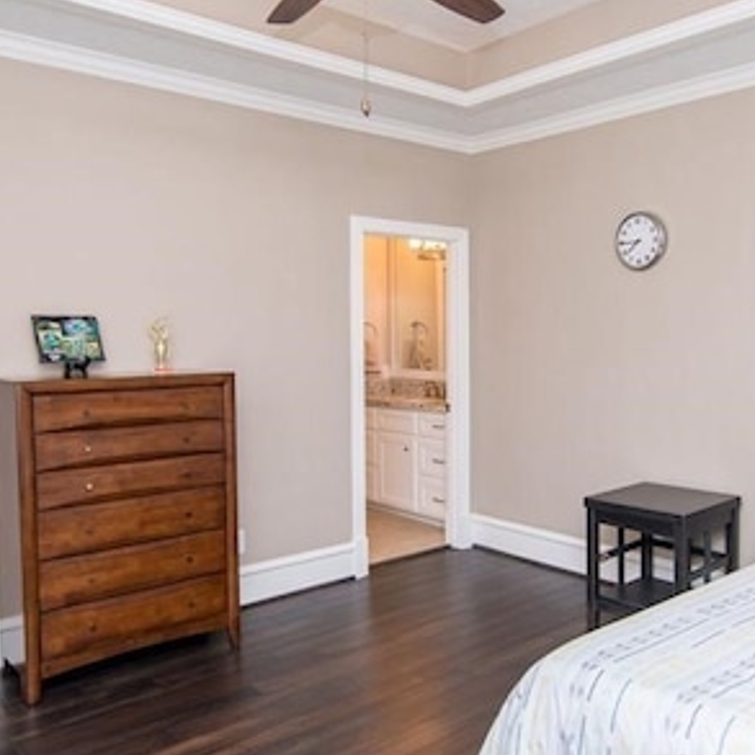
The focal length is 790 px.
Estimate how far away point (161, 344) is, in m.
3.905
